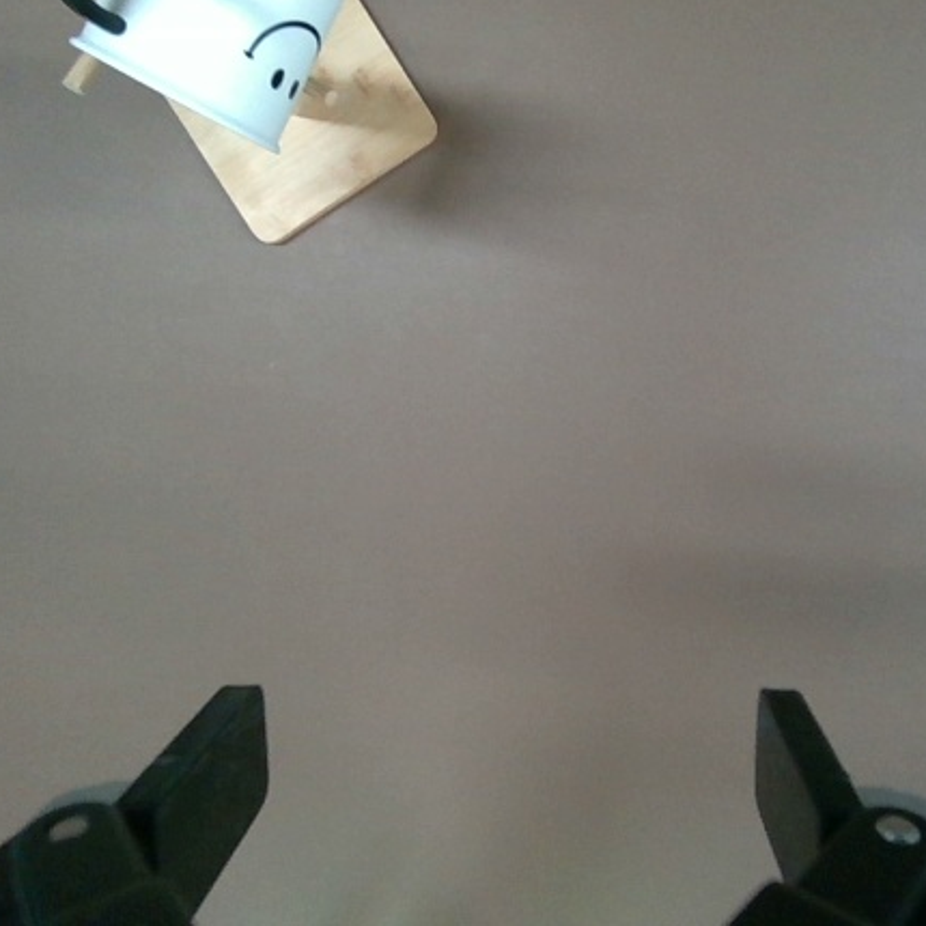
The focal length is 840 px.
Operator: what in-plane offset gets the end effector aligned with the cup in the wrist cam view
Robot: Left by 13.2 cm, up by 20.3 cm.
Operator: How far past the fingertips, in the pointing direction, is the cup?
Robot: ~20.0 cm.
